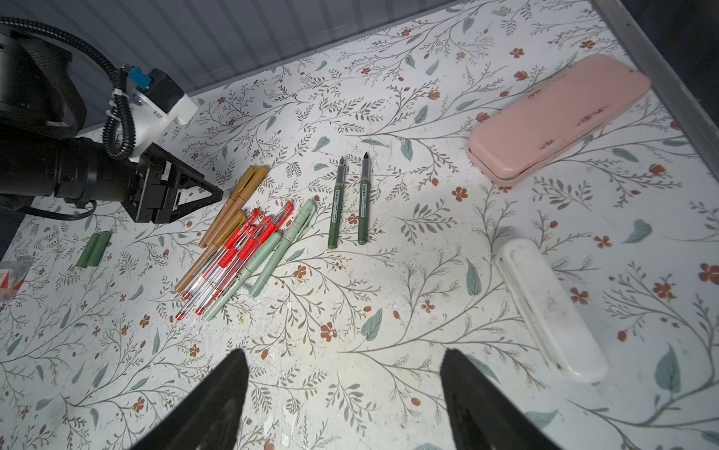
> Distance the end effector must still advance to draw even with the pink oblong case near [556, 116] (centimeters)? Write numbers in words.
Twenty-one centimetres
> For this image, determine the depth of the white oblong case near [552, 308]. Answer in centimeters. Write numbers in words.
Nineteen centimetres
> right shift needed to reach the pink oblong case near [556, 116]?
Yes
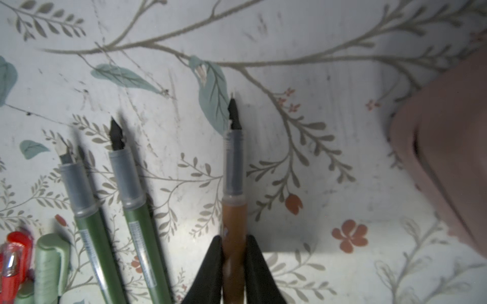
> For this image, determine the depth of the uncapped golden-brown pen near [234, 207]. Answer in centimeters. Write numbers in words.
Eight centimetres
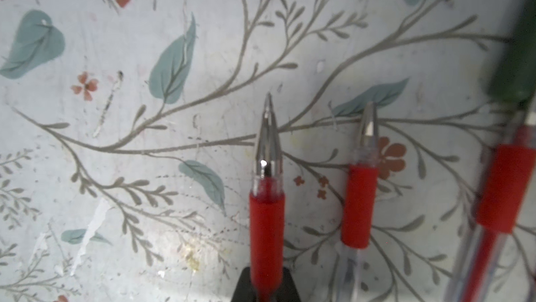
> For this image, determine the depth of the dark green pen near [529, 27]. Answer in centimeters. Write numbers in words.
Seven centimetres
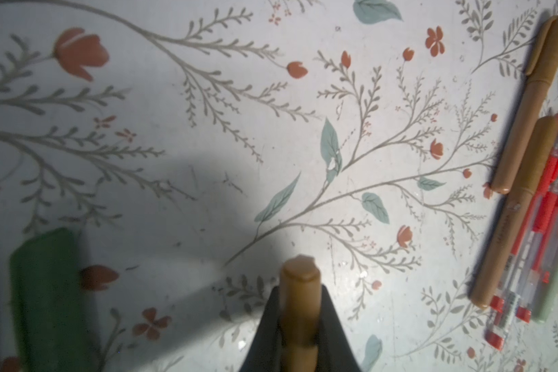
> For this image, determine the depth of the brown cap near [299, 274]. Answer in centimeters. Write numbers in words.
Seven centimetres
